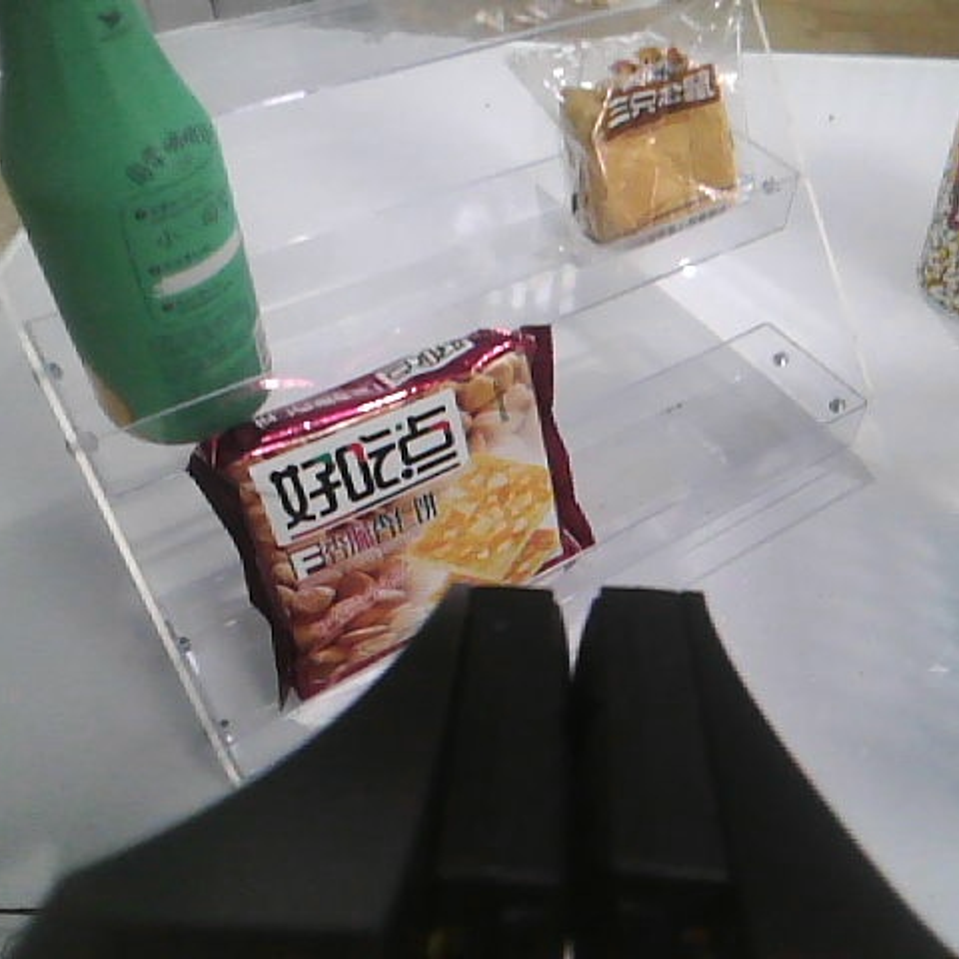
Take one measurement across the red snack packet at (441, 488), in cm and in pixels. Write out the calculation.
Physical size ≈ 13.7 cm
Endpoints: (245, 572), (560, 438)
Apparent size = sqrt((560 - 245)^2 + (572 - 438)^2) = 342 px
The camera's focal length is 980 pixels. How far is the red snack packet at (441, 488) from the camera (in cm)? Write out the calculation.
Distance = focal length * physical size / apparent size = 980 * 13.7 / 342 = 39.3 cm
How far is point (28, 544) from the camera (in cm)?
46.9
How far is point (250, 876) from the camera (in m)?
0.065
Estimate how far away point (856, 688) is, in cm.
43.1
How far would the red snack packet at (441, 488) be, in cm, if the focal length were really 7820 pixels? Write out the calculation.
Distance = focal length * physical size / apparent size = 7820 * 13.7 / 342 = 313.3 cm
